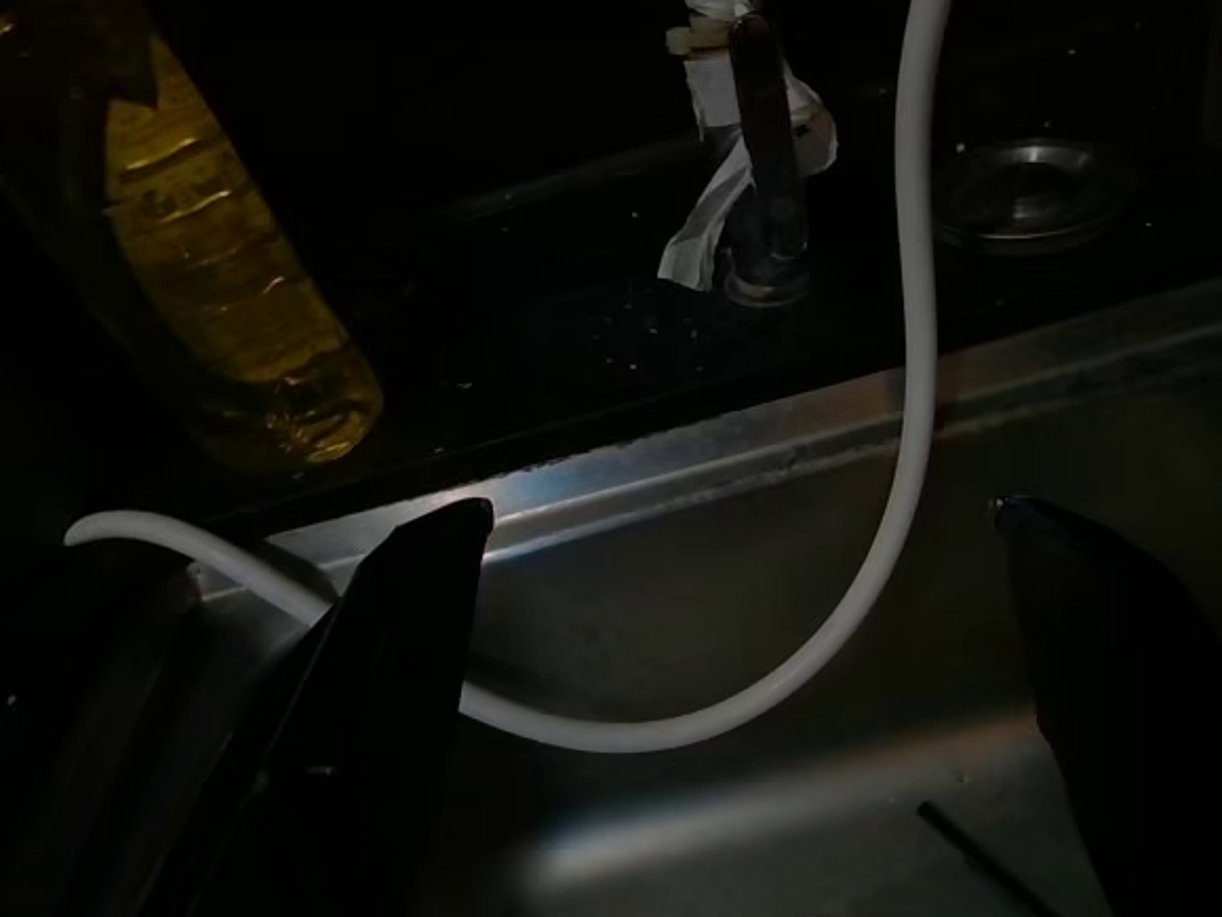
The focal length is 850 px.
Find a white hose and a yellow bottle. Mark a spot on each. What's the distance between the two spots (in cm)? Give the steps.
White hose: at (934, 9), depth ≈ 22.2 cm
Yellow bottle: at (287, 399), depth ≈ 33.7 cm
Offset across the image ≈ 24.5 cm
Depth offset = 33.7 - 22.2 = 11.5 cm
Total distance = √(offset across the image² + depth offset²) = √(24.5² + 11.5²) = 27.1 cm
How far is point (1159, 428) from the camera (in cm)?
31.4
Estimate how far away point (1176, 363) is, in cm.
30.5
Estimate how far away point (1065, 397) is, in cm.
30.8
